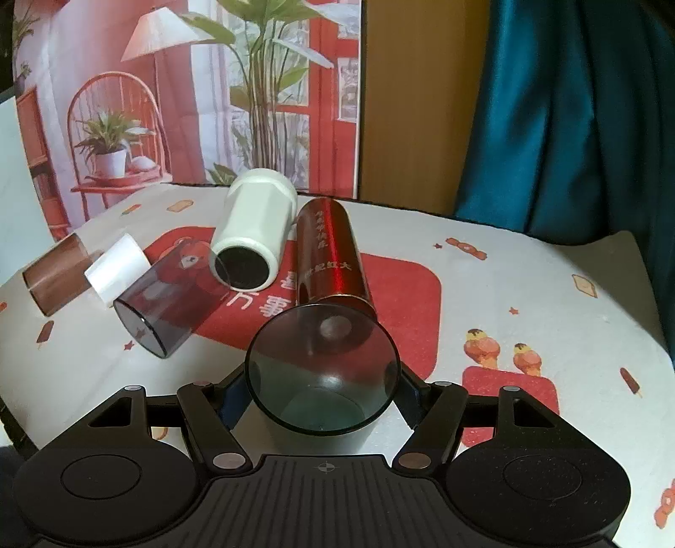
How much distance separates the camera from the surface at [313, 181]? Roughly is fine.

69 centimetres.

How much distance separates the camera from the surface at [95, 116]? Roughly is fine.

60 centimetres.

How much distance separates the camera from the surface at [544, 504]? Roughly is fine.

4 centimetres.

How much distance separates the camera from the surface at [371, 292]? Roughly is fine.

31 centimetres.

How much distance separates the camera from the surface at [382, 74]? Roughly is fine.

48 centimetres.

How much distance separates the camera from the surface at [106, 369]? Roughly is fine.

23 centimetres.

